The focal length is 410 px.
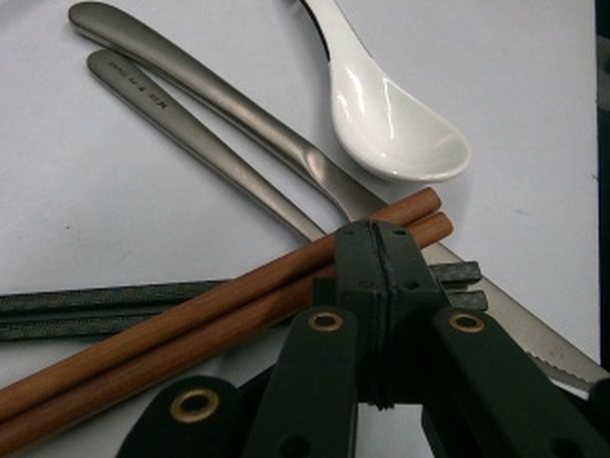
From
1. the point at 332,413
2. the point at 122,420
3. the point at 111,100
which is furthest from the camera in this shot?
the point at 111,100

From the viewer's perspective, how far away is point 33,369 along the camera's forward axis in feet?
0.34

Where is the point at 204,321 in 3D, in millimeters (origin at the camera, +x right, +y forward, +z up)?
(-25, 106, -23)

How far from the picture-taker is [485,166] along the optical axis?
155 mm

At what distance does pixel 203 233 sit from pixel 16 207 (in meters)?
0.05

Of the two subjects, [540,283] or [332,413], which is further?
[540,283]

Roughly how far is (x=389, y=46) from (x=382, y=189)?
0.08 m

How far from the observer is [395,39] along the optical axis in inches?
7.38

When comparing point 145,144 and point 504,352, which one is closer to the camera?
point 504,352

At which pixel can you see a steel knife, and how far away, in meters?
(216, 81), 0.151 meters

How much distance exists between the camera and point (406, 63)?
179 mm

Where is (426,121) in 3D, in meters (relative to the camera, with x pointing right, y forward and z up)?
(0.044, 0.147, 0.039)

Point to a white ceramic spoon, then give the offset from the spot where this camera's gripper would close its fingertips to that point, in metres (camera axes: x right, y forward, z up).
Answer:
(395, 123), offset (0.014, 0.033, 0.044)

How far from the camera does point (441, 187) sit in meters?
0.15

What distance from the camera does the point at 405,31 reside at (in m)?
0.19

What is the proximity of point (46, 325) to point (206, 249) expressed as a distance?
0.04 m

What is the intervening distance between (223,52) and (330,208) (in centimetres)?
8.2

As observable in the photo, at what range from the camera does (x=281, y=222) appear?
0.423ft

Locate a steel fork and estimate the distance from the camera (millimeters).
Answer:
(147, 102), 142 millimeters

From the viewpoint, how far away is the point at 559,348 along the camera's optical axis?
0.12 metres
